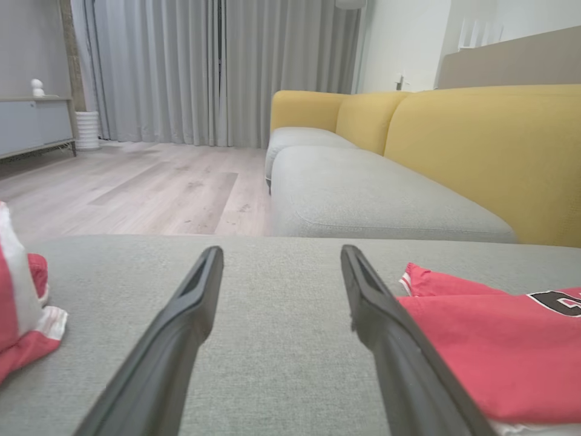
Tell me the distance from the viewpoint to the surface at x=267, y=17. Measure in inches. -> 129.8 in
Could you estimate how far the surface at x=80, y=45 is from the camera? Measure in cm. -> 310.1 cm
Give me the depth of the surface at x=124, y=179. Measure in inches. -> 79.6 in
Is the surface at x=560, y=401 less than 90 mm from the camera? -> No
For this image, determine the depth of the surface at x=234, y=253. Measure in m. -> 0.395 m
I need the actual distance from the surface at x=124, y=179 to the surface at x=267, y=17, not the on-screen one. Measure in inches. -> 98.1 in
